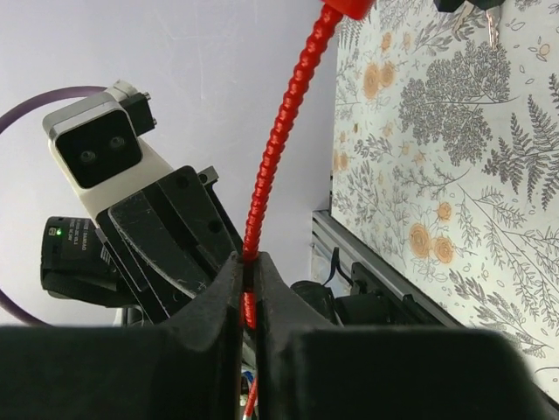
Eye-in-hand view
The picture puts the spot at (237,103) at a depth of 68.0 cm.
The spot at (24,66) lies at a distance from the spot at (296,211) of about 53.9 cm.
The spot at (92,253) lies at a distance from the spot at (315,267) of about 57.9 cm.
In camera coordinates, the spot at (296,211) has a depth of 77.5 cm.
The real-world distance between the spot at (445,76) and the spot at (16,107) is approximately 63.4 cm.
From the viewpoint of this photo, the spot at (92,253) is 26.0 cm away.
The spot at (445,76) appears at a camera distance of 37.1 cm.
